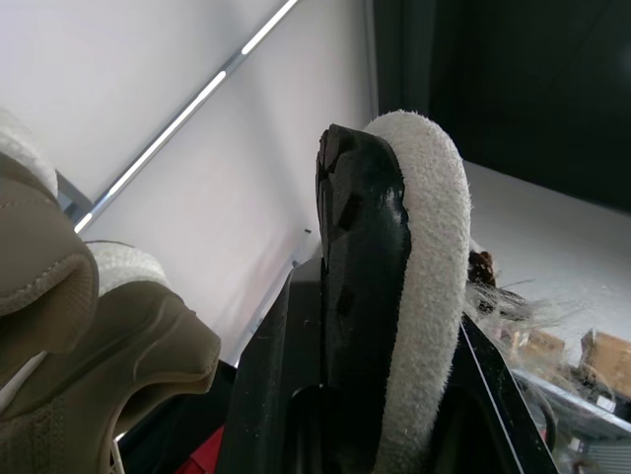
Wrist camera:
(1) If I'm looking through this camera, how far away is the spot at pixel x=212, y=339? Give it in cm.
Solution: 20
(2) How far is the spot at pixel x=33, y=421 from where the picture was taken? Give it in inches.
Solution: 6
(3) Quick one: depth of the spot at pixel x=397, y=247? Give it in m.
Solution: 0.06
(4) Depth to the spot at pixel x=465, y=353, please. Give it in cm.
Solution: 6
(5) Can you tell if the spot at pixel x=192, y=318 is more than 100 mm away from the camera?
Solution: Yes.
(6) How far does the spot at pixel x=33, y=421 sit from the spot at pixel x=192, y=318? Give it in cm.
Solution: 7
